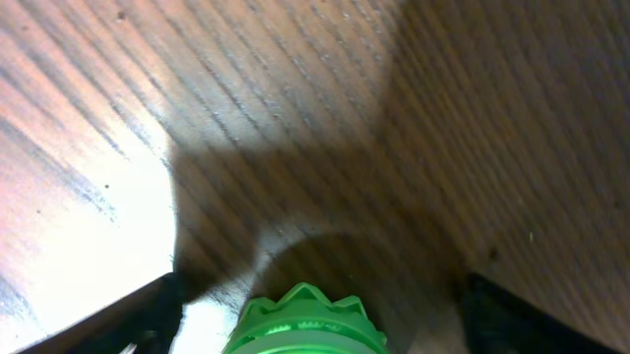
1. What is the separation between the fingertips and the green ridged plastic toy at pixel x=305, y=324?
Distance is 0.017m.
